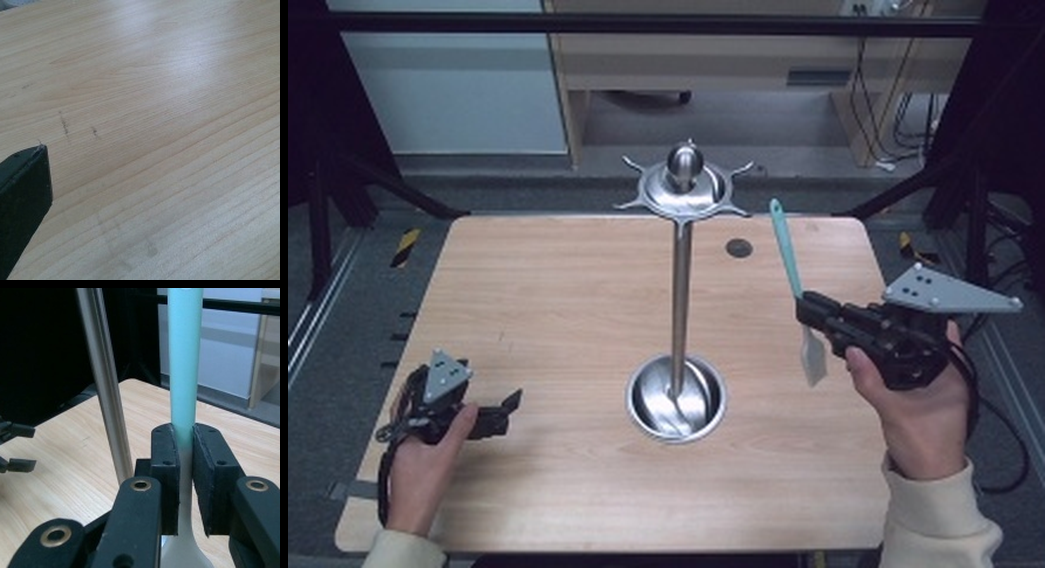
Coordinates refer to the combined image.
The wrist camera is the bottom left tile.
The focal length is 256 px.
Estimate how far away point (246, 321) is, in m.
1.428
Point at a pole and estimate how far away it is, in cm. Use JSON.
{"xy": [103, 388], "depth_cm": 20.8}
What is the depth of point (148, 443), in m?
0.559
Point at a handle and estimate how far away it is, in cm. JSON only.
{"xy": [184, 358], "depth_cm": 8.5}
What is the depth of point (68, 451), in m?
0.555
